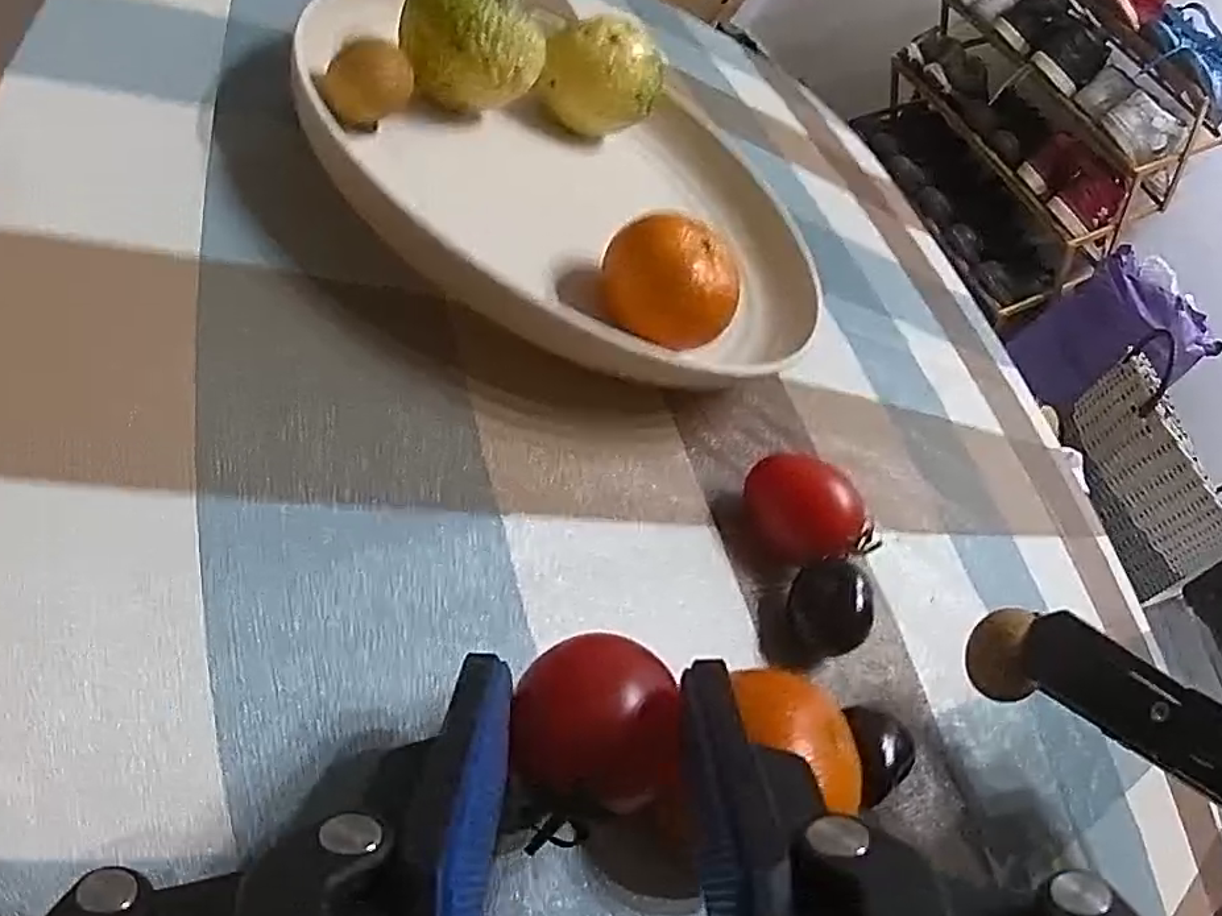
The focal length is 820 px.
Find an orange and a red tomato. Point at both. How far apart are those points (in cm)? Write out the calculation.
Orange: pixel (670, 273), depth ≈ 21.8 cm
Red tomato: pixel (597, 707), depth ≈ 12.1 cm
Gap in the image plane ≈ 9.3 cm
Depth gap = 21.8 - 12.1 = 9.7 cm
Straight-line distance = sqrt(gap in the image plane^2 + depth gap^2) = sqrt(9.3^2 + 9.7^2) = 13.4 cm
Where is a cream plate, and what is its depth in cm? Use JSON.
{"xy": [501, 207], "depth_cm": 24.3}
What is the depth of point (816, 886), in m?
0.077
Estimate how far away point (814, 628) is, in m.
0.195
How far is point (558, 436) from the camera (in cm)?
20.1
